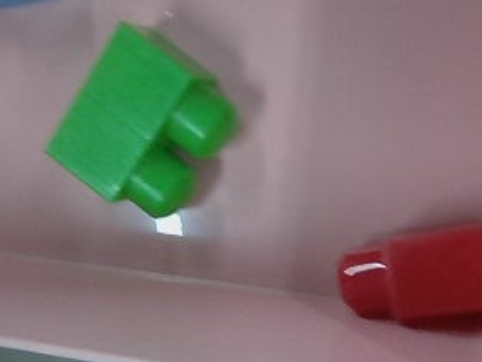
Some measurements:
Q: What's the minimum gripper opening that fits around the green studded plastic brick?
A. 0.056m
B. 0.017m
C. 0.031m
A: A. 0.056m
